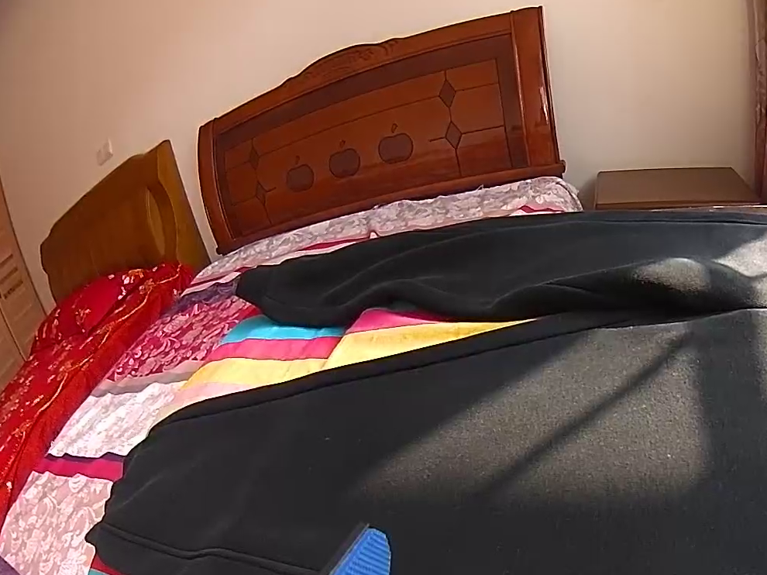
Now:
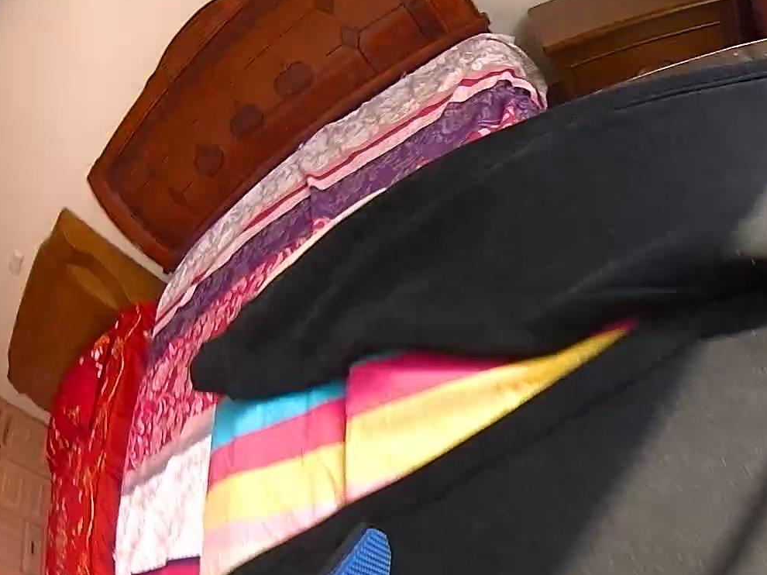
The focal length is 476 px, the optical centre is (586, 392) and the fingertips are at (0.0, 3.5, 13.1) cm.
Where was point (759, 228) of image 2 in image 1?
[653, 268]
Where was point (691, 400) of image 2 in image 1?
[576, 354]
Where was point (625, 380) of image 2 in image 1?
[539, 337]
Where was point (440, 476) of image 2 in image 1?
[389, 365]
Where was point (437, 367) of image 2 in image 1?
[421, 318]
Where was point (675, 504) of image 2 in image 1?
[540, 401]
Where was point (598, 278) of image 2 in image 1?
[548, 282]
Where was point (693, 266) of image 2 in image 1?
[607, 282]
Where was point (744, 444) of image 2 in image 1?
[601, 379]
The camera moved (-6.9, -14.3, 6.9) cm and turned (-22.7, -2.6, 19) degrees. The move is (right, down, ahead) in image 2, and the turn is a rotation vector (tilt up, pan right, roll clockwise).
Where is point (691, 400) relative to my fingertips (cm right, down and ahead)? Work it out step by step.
Match in image 1: (576, 354)
Lens distortion: small
With the camera's turn undone = (576, 354) rotated by (22.7, 2.6, -19) degrees = (551, 153)
Parallax in y = 153 - 400 = -247 px
Pixels from centre = 153 - 392 = -239 px
Depth = (focal length × move down - pixels from centre × move ahead) / parallax = (476 × (-14.3) - (-239) × 6.9) / (-247) = (-6806.8 - (-1649.1)) / (-247) = -5157.7 / (-247) = 20.9 cm
Right of the camera = (x - centre x) × depth / focal length = (691 - 586) × 20.9 / 476 = 4.6 cm
Down from the camera = (y - centre y) × depth / focal length = (400 - 392) × 20.9 / 476 = 0.4 cm
From the fingertips = (right, down, depth) - fingertips = (4.6, 0.4, 20.9) - (0.0, 3.5, 13.1) = (4.6, -3.1, 7.8) cm
Would the fingertips close on that exact spot? no
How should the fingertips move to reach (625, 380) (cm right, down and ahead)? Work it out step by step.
Match in image 1: (539, 337)
Lens distortion: small
With the camera's turn undone = (539, 337) rotated by (22.7, 2.6, -19) degrees = (505, 148)
Parallax in y = 148 - 380 = -232 px
Pixels from centre = 148 - 392 = -244 px
Depth = (focal length × move down - pixels from centre × move ahead) / parallax = (476 × (-14.3) - (-244) × 6.9) / (-232) = (-6806.8 - (-1683.6)) / (-232) = -5123.2 / (-232) = 22.1 cm
Right of the camera = (x - centre x) × depth / focal length = (625 - 586) × 22.1 / 476 = 1.8 cm
Down from the camera = (y - centre y) × depth / focal length = (380 - 392) × 22.1 / 476 = -0.6 cm
From the fingertips = (right, down, depth) - fingertips = (1.8, -0.6, 22.1) - (0.0, 3.5, 13.1) = (1.8, -4.1, 9.0) cm
Would the fingertips close on that exact spot? no
